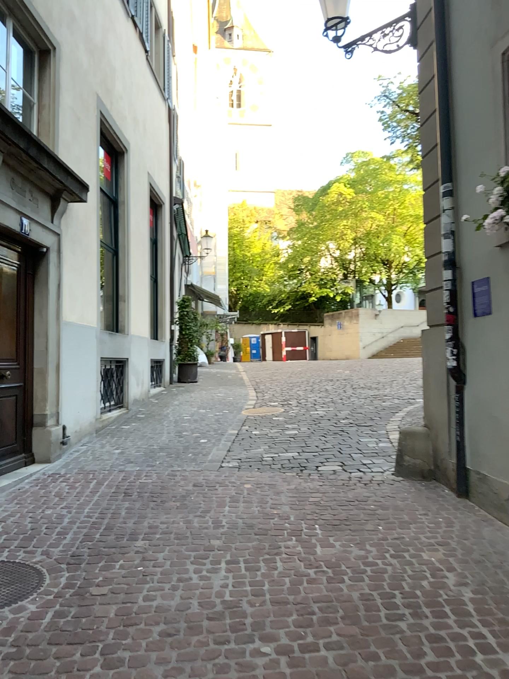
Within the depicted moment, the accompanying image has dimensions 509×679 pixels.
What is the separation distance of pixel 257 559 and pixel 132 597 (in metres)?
0.79

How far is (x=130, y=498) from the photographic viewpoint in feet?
15.4

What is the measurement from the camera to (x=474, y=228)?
440 cm

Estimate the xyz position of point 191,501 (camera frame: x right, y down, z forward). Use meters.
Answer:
(-0.51, 1.38, 4.61)

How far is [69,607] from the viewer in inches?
116

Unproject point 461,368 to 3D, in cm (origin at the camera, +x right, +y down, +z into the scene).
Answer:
(172, 30, 468)

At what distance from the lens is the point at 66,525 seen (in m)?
4.11

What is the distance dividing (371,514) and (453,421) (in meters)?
1.14

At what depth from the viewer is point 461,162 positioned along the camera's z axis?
4.48 m

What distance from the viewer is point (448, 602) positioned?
2.87 m

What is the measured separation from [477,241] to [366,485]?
89.6 inches

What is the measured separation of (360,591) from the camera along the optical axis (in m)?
3.01

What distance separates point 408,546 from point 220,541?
4.01ft

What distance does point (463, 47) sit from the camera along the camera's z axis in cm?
429

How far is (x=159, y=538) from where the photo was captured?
12.6 ft

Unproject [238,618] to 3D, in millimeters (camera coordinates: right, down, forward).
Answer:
(-73, 1411, 2783)
